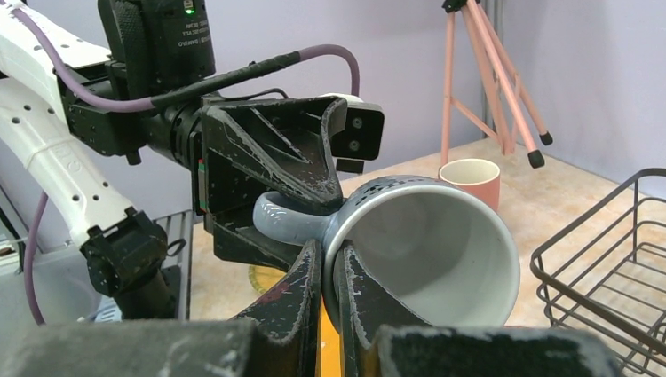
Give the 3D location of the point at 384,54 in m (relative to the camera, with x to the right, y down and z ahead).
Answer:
(0.106, -0.277, 0.798)

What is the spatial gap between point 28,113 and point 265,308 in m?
0.483

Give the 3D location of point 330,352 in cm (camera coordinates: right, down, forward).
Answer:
(-0.2, 18.0, 41.6)

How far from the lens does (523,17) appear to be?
2.519ft

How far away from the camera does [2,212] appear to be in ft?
2.259

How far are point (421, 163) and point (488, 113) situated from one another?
0.242 m

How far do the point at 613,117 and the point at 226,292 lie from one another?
0.693 meters

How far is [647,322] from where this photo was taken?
38.3cm

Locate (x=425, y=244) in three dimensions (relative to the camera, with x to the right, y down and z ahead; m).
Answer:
(0.041, 0.025, 0.169)

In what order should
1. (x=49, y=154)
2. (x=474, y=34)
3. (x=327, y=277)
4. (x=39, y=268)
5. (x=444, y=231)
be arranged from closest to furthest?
(x=327, y=277) < (x=444, y=231) < (x=49, y=154) < (x=474, y=34) < (x=39, y=268)

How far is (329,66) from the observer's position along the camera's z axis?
776 mm

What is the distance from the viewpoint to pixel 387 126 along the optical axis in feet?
2.839

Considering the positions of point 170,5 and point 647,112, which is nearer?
point 170,5

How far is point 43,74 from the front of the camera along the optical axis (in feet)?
1.053

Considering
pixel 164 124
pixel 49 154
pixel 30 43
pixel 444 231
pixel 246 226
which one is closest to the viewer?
pixel 444 231

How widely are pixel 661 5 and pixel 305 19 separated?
1.816ft

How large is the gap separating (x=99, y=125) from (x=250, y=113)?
161mm

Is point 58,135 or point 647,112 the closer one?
point 58,135

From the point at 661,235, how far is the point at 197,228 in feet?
2.447

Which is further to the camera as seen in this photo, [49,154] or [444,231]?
[49,154]

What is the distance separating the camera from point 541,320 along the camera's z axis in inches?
16.14

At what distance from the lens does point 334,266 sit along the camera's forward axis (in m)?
0.122

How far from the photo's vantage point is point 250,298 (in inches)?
20.97
